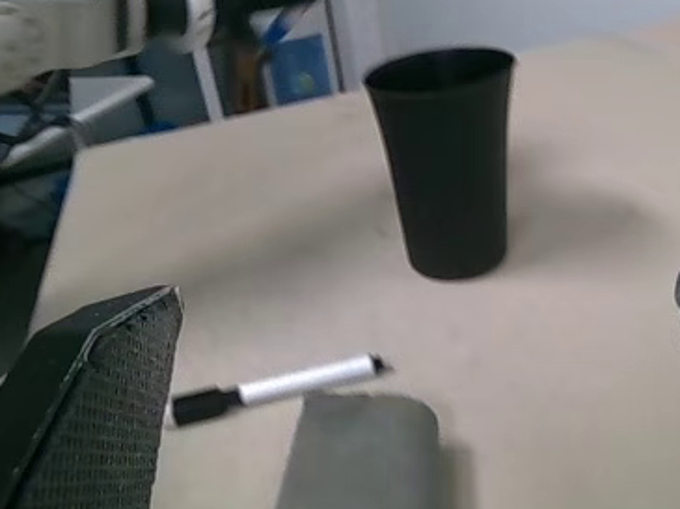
Input: Guess how far the spot at pixel x=43, y=8 is from the lens. In cm, please.
Output: 36.1 centimetres
Input: Is the spot at pixel x=321, y=420 more in the foreground than the spot at pixel x=181, y=409? Return a boolean.
Output: True
Input: Does the spot at pixel x=366, y=265 lie farther from the camera than the spot at pixel x=543, y=431? Return a boolean.
Output: True
Input: Tell me the distance from the viewpoint to the spot at pixel x=453, y=491. In cm, please.
Output: 28.9 centimetres
Input: Any idea how far the spot at pixel x=453, y=491 is from the spot at pixel x=543, y=431 (cm)?
Output: 4.8 centimetres
Input: Give the depth of the spot at pixel x=202, y=401 relative to the camera. In cm, please.
Output: 35.2 centimetres
